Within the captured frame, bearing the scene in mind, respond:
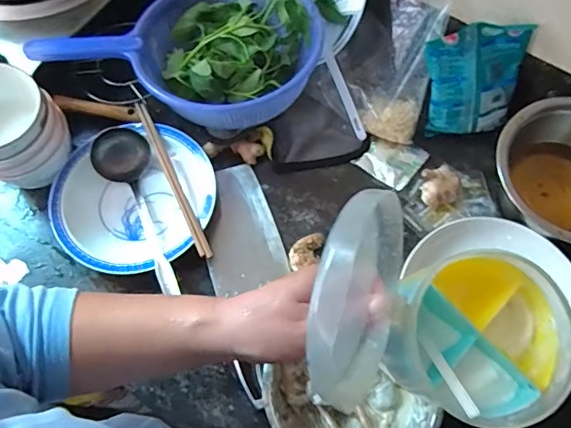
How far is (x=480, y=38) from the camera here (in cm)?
57.8

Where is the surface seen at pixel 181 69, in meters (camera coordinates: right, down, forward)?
(-0.138, -0.193, 0.660)

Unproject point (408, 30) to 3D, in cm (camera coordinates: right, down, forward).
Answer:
(15.9, -23.8, 64.2)

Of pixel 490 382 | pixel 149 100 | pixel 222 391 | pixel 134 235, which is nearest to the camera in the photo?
pixel 490 382

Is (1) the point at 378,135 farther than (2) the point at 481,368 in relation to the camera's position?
Yes

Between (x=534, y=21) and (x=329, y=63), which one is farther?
(x=329, y=63)

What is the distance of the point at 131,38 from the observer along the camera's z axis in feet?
2.020

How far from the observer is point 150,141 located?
65.1 centimetres

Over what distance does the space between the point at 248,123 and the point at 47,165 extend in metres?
0.250

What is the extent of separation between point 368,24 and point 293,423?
1.800 ft

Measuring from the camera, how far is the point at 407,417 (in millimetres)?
524

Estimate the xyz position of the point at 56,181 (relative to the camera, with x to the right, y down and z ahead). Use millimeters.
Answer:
(-291, -41, 628)

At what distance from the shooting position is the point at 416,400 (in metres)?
0.520

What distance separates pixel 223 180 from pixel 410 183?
0.797 ft

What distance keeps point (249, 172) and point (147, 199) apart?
0.449 ft

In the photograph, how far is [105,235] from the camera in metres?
0.616

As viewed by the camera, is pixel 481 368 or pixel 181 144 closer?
pixel 481 368

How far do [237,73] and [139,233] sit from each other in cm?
23.7

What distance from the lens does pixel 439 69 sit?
0.609m

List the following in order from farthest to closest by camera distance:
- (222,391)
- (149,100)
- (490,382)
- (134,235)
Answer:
1. (149,100)
2. (134,235)
3. (222,391)
4. (490,382)

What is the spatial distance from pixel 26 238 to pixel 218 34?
36.1 centimetres

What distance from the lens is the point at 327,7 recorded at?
0.658m

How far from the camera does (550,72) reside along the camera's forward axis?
0.600 meters
